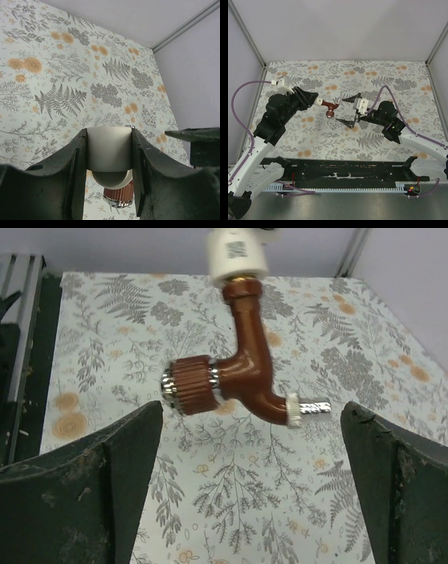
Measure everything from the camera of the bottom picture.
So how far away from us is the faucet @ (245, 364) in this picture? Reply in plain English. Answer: 7.8 inches from the camera.
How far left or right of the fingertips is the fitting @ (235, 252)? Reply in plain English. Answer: That's 0.3 inches left.
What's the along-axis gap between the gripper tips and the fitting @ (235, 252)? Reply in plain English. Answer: Close to 3.6 inches.
